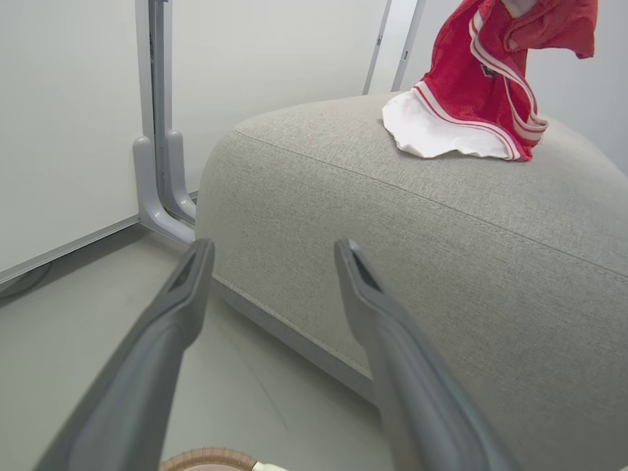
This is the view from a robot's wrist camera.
- Point to the seat, then give the depth in millimetres. If something is missing from the image, reply skip.
- (x=454, y=228), 297 mm
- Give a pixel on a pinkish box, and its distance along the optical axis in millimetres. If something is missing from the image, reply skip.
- skip
- Point to the red garment, then give the depth in millimetres. If something is missing from the image, reply skip.
- (x=479, y=66), 391 mm
- Please tell me the depth of pixel (x=487, y=176) as seen from the camera.
- Maybe 329 mm.
- Is the distance from the camera to pixel (x=120, y=134) smaller than the distance from the camera to pixel (x=181, y=216)?
- Yep
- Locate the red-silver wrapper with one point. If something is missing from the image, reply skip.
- skip
